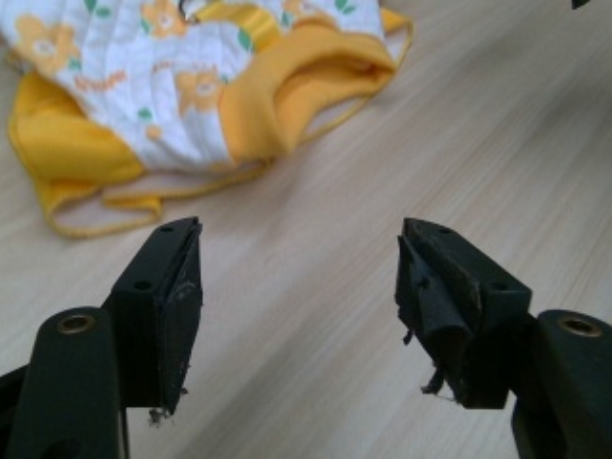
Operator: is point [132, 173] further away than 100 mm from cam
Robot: Yes.
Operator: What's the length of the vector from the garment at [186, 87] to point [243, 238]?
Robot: Approx. 69 mm.
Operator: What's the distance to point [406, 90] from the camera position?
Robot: Approx. 245 mm.
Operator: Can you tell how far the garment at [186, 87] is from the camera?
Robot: Approx. 172 mm.
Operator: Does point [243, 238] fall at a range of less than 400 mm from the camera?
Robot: Yes.
